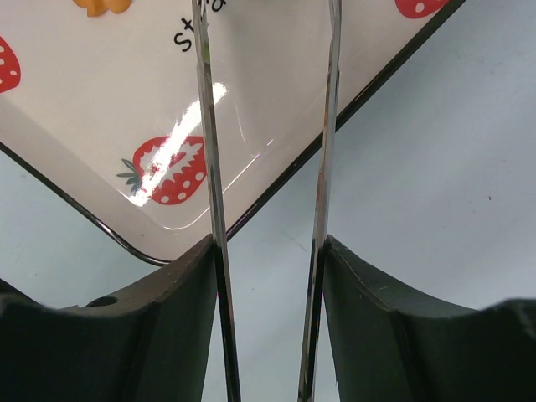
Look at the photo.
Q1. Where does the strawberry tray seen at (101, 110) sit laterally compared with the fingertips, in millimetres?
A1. Maybe 109 millimetres left.

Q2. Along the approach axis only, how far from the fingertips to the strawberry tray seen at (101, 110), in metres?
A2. Looks like 0.098 metres.

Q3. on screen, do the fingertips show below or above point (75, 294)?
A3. The fingertips appear above point (75, 294) in the 2D image.

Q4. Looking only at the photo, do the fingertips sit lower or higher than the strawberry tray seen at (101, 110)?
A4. In the photo, the fingertips appear lower than the strawberry tray seen at (101, 110).

